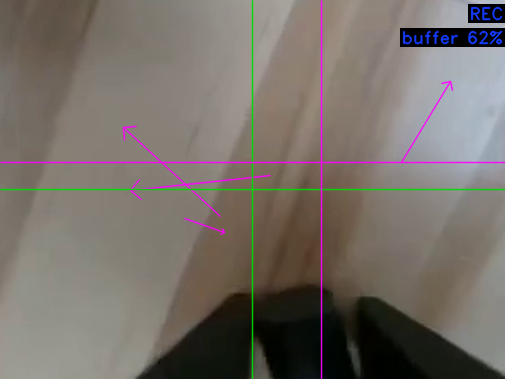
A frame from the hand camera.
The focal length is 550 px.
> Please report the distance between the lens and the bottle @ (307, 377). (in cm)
~8.0 centimetres
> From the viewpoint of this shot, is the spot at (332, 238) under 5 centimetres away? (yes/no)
no
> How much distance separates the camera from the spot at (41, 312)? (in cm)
~8.3 centimetres
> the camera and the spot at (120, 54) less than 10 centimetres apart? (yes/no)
yes
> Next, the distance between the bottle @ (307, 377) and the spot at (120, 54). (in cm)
~5.5 centimetres
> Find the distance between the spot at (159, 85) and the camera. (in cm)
~8.0 centimetres
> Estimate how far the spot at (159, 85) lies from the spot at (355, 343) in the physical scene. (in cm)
~5.4 centimetres
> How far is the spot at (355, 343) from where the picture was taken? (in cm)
~9.3 centimetres
